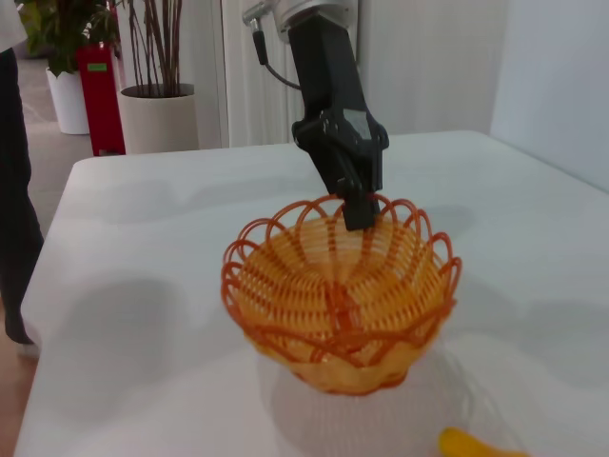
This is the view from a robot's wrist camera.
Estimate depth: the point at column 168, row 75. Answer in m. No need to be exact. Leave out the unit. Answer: 2.69
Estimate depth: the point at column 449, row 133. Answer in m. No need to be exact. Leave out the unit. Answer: 0.91
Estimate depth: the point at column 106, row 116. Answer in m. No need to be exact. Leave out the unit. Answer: 3.06
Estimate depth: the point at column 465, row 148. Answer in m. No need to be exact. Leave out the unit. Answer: 0.83
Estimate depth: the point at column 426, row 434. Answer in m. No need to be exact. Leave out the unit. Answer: 0.32
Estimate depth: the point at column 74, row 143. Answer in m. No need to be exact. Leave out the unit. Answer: 3.33
